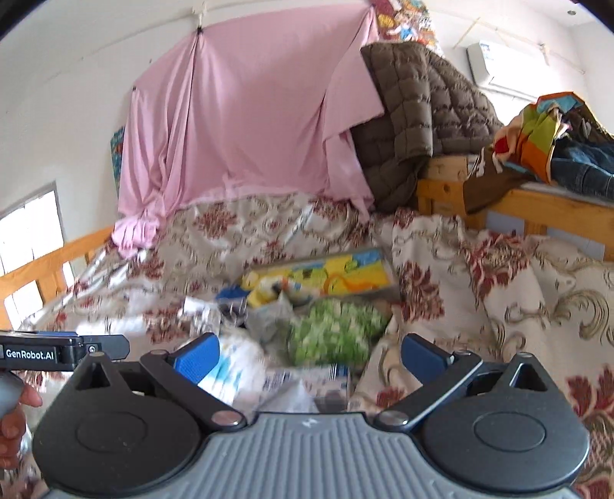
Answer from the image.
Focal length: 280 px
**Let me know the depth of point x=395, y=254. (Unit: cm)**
I'd estimate 62.3 centimeters.

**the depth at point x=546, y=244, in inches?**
It's 13.2 inches away.

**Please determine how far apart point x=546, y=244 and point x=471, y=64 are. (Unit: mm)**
~1564 millimeters

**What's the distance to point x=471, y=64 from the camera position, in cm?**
Roughly 117.9 centimeters.

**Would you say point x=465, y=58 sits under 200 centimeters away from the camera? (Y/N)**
Y

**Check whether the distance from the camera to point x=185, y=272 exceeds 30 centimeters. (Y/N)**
Y

